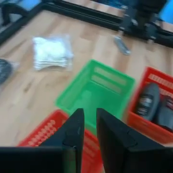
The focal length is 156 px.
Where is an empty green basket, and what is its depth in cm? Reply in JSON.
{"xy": [94, 91], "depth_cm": 37.7}
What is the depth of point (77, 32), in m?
0.53
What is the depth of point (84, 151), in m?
0.28
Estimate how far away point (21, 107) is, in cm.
32.7
